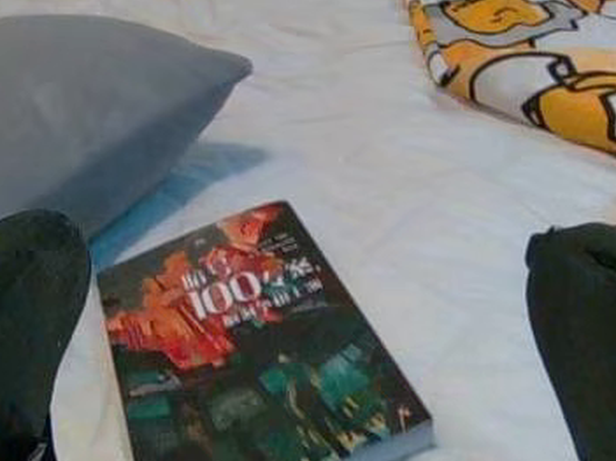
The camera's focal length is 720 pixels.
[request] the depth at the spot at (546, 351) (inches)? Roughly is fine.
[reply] 4 inches
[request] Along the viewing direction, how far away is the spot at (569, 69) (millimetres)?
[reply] 557 millimetres
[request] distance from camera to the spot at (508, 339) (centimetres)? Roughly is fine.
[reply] 40 centimetres
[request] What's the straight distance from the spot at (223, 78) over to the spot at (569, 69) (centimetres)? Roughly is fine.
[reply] 26 centimetres
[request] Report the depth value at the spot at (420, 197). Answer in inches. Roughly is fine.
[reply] 20 inches
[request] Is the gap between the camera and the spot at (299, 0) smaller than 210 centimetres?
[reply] yes
